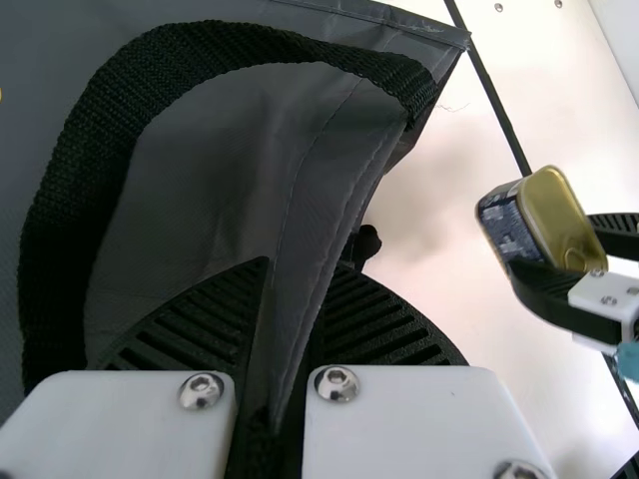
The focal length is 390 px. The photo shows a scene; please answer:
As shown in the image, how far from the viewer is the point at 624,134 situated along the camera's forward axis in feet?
1.871

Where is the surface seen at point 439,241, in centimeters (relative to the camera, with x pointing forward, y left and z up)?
(39.9, -12.3, -0.9)

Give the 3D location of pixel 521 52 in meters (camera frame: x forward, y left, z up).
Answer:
(0.519, -0.272, 0.244)

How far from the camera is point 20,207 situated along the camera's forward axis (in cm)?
22.4

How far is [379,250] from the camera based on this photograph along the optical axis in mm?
369

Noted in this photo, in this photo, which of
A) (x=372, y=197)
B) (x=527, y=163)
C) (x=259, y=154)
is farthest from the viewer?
(x=527, y=163)

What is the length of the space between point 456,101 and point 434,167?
96 millimetres

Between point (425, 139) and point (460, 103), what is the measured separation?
7.8 centimetres

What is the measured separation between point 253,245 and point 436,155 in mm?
248

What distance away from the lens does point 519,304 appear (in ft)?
1.385

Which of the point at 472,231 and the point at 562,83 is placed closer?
the point at 472,231

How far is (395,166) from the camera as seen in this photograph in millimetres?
400

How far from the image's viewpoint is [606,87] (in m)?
0.578

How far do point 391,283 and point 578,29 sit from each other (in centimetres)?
52.7

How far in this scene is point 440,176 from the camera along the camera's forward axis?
1.373 feet

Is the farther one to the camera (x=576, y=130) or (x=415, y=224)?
(x=576, y=130)

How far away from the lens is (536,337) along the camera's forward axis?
16.63 inches

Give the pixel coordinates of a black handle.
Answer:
(74, 199)
